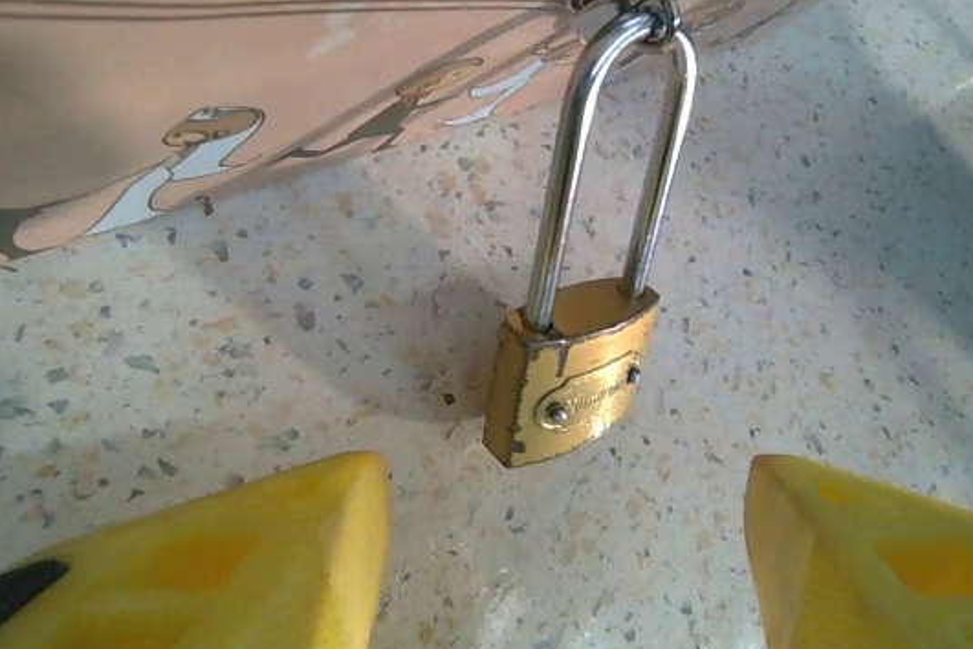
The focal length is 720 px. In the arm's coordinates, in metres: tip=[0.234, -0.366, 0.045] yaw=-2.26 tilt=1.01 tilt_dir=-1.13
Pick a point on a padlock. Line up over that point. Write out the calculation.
Padlock: pixel (572, 384)
Spot straight below the gripper: (456, 500)
Error right in the picture ≈ 0.009 m
Error up in the picture ≈ 0.016 m
Picture right, in the arm's axes = (cos(yaw), sin(yaw)) = (cos(-2.26), sin(-2.26)) = (-0.636, -0.772)
Picture up, in the arm's axes = (-sin(yaw), cos(yaw)) = (0.772, -0.636)
Move = error right · picture right + error up · picture up = 0.009 · (-0.636, -0.772) + 0.016 · (0.772, -0.636) = (0.007, -0.017) m
New position = tip + move = (0.234, -0.366) + (0.007, -0.017) = (0.241, -0.383) m
Distance to move = √(0.007² + (-0.017)²) = 0.018 m
Lined up before the move (within 0.02 m)? 0.018 < 0.02, so yes
